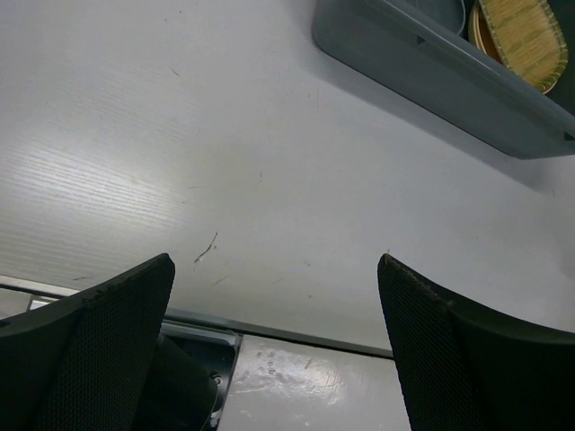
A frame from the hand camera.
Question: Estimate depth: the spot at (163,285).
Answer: 13.6cm.

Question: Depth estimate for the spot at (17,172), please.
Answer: 31.6cm.

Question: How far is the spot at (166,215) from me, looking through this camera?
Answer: 36.7cm.

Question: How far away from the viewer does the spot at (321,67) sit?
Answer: 45.8cm.

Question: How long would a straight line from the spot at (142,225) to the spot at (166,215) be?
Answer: 2.6cm.

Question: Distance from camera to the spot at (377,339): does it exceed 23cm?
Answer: Yes.

